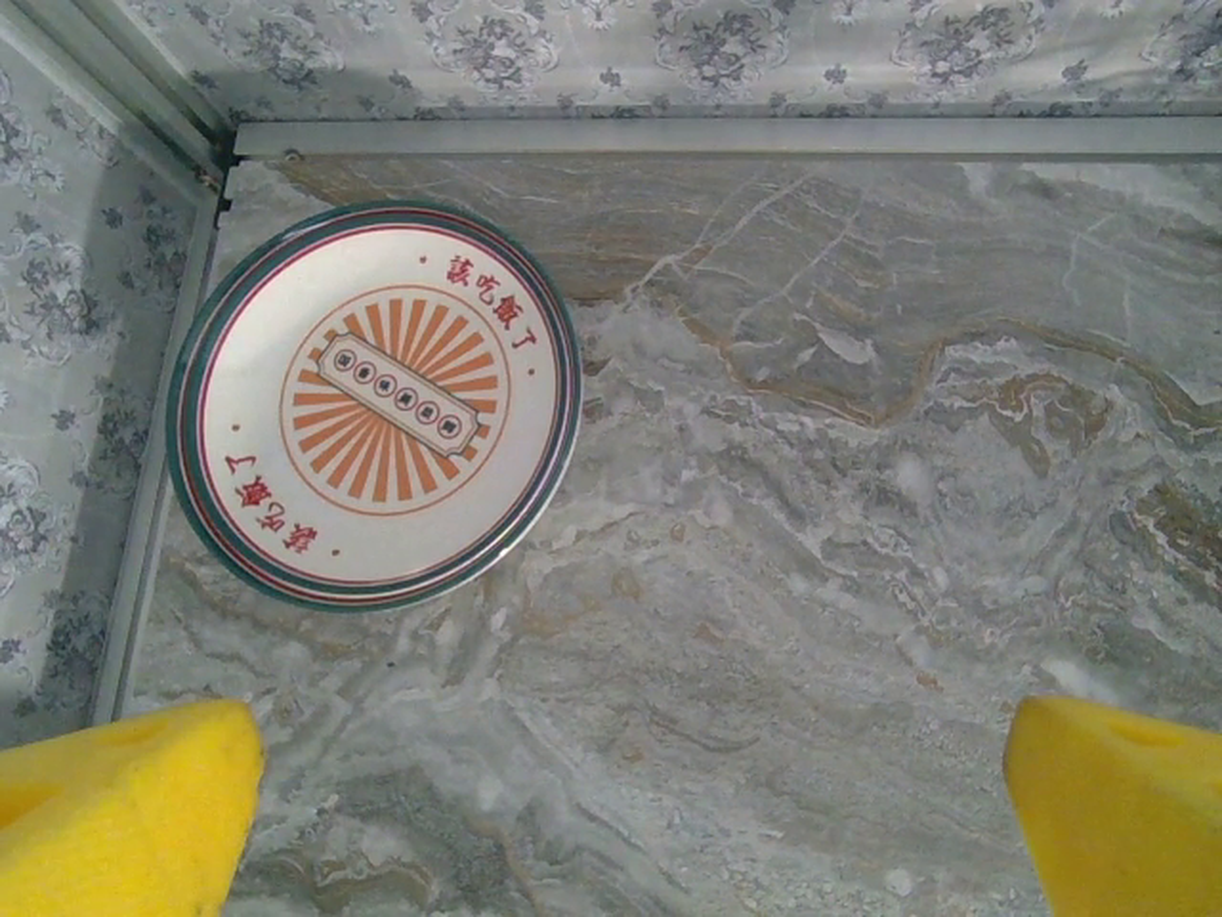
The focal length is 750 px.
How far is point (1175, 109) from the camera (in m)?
0.386
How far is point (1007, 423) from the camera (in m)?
0.346
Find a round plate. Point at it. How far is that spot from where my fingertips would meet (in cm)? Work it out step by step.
Where the fingertips would meet: at (630, 741), depth ≈ 9.3 cm
Round plate: at (375, 396), depth ≈ 35.3 cm
Forward = object depth − fingertip depth = 35.3 − 9.3 = 26.0 cm
Right of the fingertips ≈ -11.7 cm
Down from the fingertips ≈ -6.5 cm
Distance = √(forward² + right² + down²) = √(26.0² + (-11.7)² + (-6.5)²) = 29.2 cm
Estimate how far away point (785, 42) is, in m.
0.362
